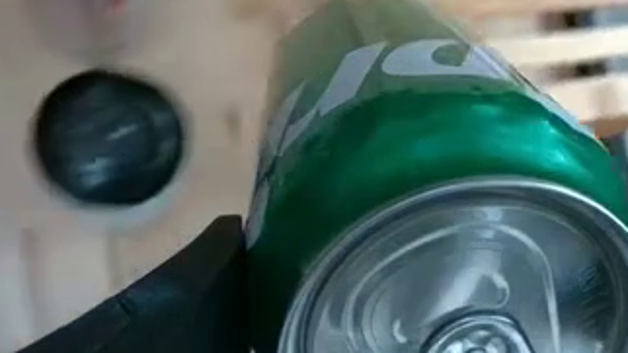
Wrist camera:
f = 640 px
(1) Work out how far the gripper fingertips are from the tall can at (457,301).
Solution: 2.8 cm
